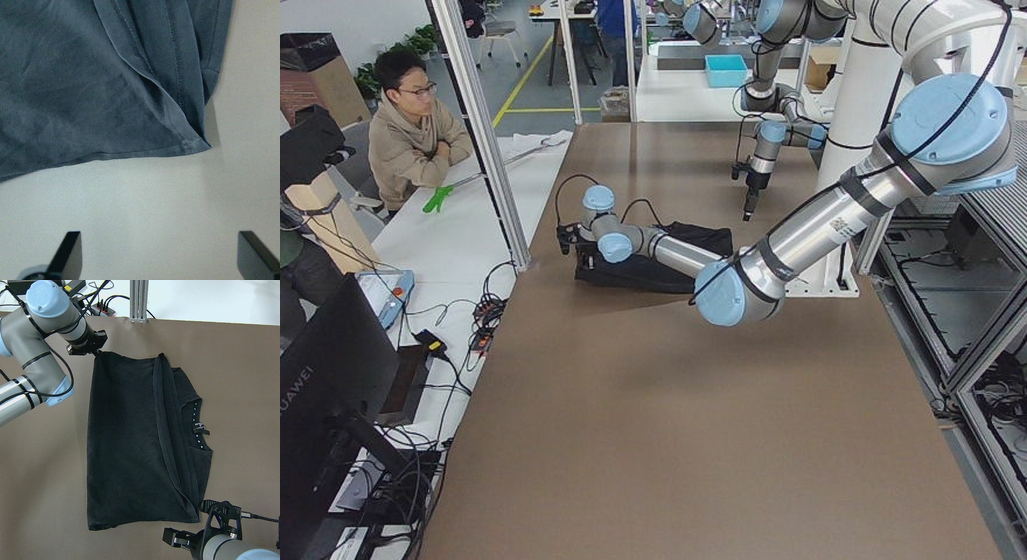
Prompt: Please determine how far apart the point at 129,125 and the fabric at 66,87 are.
Response: Straight-line distance, the point at 129,125 to the fabric at 66,87: 3.1 in.

Prompt: I'd like the distance from the camera to the fabric at 66,87.
Response: The fabric at 66,87 sits 11.1 in from the camera.

Prompt: From this vantage point, how far off is the point at 105,207?
Response: The picture puts the point at 105,207 at a depth of 11.4 in.

